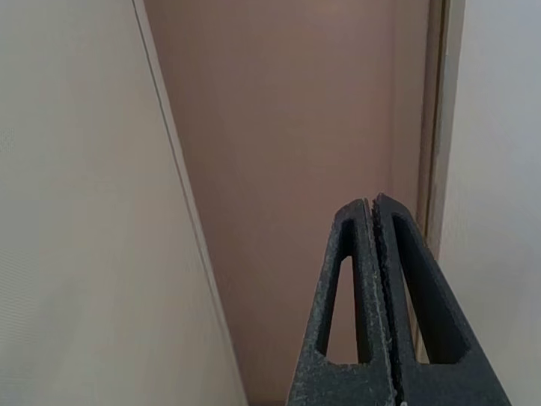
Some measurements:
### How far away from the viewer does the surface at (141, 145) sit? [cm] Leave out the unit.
45.1

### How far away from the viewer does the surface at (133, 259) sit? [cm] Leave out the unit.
42.1

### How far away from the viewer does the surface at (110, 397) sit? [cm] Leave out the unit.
36.8

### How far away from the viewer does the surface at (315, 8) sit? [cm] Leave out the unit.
53.9

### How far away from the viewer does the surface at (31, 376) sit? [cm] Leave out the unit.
28.7

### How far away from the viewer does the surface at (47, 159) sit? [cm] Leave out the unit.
31.5

